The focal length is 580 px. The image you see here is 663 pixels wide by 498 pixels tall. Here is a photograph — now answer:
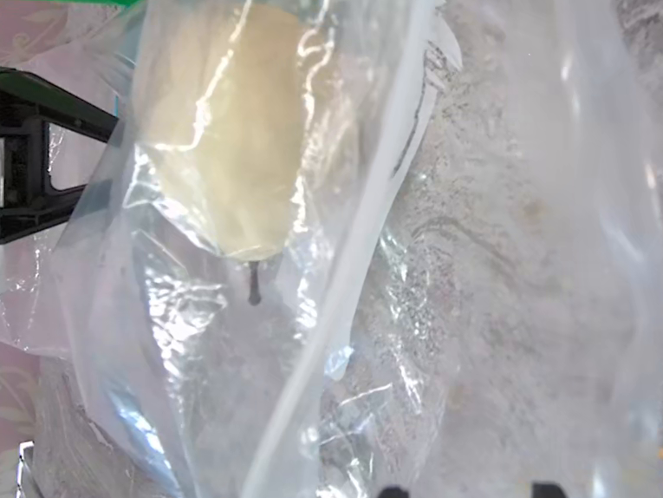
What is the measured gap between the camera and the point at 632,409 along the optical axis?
135 millimetres

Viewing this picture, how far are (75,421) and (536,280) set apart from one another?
0.519 meters

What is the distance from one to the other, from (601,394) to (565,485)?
2.6 centimetres

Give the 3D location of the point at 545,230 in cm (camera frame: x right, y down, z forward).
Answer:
(6.0, -0.5, 15.6)

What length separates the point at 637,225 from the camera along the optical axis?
13.2cm

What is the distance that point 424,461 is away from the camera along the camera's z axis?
0.199 m

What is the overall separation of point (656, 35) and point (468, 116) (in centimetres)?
6.6

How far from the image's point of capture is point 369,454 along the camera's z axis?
0.737 feet

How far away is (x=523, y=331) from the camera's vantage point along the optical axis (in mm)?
163

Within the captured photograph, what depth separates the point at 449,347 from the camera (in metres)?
0.189

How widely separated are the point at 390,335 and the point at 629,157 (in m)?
0.109

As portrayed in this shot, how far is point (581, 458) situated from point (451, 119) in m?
0.103

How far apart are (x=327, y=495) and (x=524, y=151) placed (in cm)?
15.8

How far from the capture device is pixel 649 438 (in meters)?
0.131

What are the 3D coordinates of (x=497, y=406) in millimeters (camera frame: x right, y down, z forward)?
(50, 43, 172)

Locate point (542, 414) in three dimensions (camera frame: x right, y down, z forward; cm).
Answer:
(5.9, 4.3, 15.7)

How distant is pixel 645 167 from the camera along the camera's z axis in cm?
13.0

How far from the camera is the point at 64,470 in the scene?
60.3 centimetres
